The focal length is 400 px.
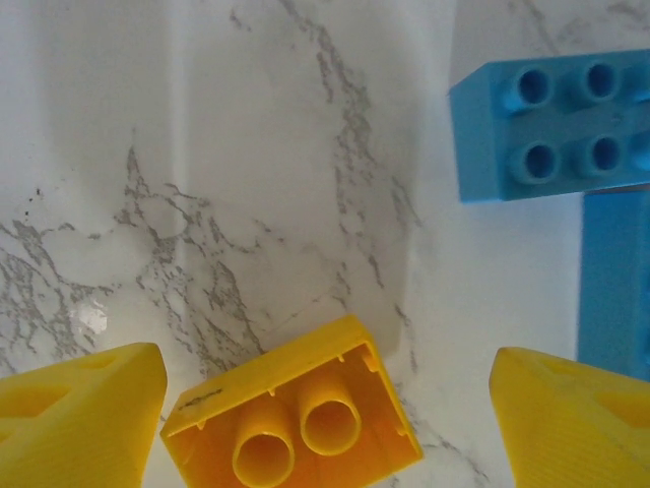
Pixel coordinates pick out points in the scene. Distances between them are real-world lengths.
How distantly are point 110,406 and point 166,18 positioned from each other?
8.9 cm

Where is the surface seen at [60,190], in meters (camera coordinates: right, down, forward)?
(-0.064, -0.013, 0.096)

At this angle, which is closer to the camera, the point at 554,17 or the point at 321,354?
the point at 321,354

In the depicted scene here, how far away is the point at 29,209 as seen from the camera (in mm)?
95

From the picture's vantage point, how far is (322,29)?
0.102 m

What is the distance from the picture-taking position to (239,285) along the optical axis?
103 mm

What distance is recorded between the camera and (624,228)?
10.0 cm

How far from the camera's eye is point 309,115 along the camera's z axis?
10.3 centimetres

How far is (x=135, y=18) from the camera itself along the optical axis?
0.315 ft

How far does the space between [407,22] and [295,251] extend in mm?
67

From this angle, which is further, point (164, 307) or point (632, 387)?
point (164, 307)

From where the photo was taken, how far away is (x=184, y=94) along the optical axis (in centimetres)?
9.8

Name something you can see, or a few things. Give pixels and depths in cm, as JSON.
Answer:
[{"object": "yellow lego", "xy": [295, 422], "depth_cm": 9.1}]

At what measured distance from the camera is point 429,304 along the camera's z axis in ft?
0.360

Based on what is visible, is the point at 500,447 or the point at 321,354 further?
the point at 500,447

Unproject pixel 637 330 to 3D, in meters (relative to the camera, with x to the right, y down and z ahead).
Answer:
(0.078, 0.022, 0.098)

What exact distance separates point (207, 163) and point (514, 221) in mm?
85

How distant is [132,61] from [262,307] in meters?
0.069
